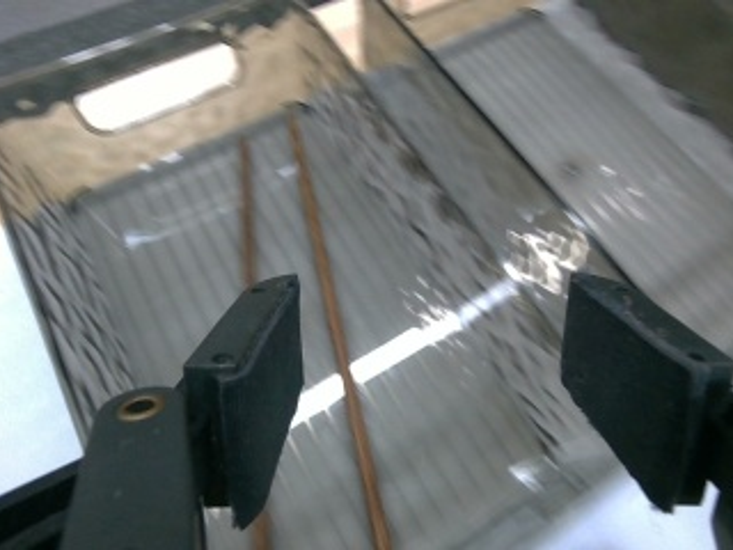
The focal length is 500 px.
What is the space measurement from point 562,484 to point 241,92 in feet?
0.876

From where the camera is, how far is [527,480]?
0.221 m

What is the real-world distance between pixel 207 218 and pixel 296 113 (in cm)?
8.8

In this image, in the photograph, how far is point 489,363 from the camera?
0.795 feet

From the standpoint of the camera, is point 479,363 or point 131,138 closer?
point 479,363

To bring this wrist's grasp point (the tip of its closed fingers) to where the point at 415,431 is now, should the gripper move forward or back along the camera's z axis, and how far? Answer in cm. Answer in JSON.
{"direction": "forward", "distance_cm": 11.8}

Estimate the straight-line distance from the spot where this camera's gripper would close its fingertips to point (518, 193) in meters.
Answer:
0.123

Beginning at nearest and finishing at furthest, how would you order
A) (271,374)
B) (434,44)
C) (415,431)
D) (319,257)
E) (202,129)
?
(271,374)
(415,431)
(319,257)
(202,129)
(434,44)

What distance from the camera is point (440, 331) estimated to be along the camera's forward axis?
251 mm

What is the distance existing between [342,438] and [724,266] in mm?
229

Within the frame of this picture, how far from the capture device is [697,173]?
11.54 inches

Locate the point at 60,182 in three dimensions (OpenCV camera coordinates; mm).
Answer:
(-166, -50, 278)

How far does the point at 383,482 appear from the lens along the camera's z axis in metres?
0.221

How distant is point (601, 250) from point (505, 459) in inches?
4.12

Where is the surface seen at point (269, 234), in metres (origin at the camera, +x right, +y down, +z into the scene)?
(-0.053, -0.022, 0.278)

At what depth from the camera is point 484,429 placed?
23.0 cm

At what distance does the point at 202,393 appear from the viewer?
7.1cm

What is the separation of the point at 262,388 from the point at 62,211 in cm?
24.5

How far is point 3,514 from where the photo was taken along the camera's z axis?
2.35 inches

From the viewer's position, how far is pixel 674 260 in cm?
26.8

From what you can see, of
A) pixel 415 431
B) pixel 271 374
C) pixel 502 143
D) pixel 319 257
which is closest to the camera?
pixel 271 374

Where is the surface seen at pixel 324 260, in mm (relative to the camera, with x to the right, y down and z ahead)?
(-22, -8, 269)

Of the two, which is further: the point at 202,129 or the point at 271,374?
the point at 202,129

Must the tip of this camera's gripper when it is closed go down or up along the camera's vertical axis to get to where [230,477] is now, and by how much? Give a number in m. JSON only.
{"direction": "down", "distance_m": 0.021}

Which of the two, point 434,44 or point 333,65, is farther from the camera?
point 434,44

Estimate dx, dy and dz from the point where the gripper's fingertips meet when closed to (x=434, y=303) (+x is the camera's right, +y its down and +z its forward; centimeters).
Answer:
(1.9, 0.7, 14.4)

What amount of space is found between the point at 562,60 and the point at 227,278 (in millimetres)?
265
